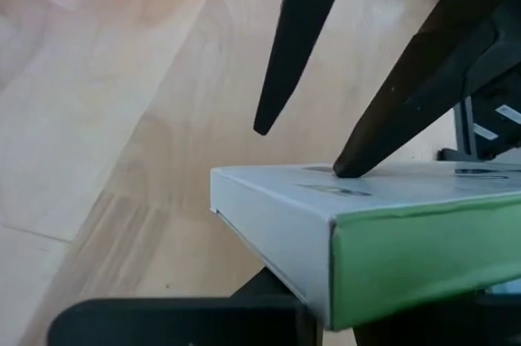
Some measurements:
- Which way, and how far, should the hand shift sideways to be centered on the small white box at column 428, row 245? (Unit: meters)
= right by 0.011
